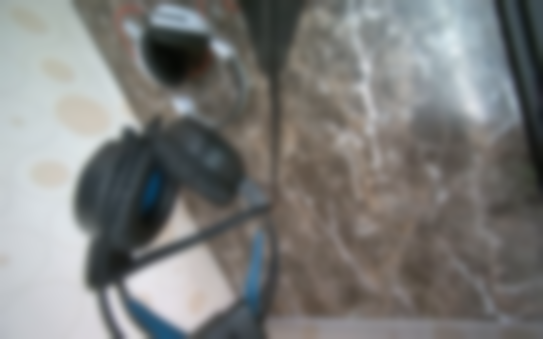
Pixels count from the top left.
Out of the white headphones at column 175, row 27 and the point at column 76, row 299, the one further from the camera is the point at column 76, row 299.
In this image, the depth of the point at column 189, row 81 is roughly 44 cm.
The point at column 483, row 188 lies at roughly 30 cm from the camera.
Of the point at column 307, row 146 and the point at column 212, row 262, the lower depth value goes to the point at column 307, row 146.
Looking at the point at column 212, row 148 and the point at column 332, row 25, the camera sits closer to the point at column 212, row 148.
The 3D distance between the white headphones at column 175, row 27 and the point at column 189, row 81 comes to 14 cm.
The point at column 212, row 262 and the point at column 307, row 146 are 50 cm apart.
